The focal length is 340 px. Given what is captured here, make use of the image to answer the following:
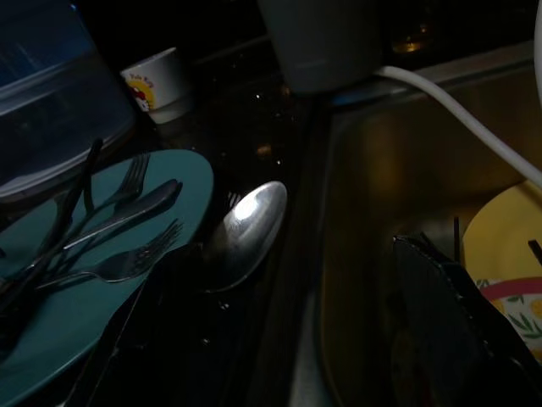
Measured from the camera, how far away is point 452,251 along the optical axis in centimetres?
38.1

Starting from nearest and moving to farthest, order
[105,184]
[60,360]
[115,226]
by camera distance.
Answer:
[60,360], [115,226], [105,184]

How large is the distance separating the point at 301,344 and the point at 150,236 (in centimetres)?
11.7

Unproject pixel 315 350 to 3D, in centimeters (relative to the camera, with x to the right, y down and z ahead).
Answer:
(2.1, 7.1, 15.9)

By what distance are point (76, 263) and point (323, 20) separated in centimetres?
28.9

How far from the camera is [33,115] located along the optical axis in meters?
0.401

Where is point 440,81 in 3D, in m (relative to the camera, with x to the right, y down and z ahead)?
(0.176, -0.120, 0.349)

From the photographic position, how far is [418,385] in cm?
29.6

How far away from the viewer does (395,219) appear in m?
0.410

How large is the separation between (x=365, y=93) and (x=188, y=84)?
0.248 metres

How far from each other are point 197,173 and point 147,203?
43 mm

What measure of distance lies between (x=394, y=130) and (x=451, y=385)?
0.325m

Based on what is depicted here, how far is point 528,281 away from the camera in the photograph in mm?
310

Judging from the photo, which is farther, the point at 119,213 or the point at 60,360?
the point at 119,213

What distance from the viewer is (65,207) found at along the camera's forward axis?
0.274 meters

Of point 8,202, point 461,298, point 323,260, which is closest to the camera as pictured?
point 461,298

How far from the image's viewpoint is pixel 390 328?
338 millimetres

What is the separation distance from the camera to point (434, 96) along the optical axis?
34.1 cm

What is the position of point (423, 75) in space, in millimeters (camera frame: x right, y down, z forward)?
(161, -129, 355)

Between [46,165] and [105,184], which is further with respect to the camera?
[46,165]

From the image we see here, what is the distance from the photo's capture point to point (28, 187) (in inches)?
16.54

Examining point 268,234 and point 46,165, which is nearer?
point 268,234

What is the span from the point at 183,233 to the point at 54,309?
0.082 meters
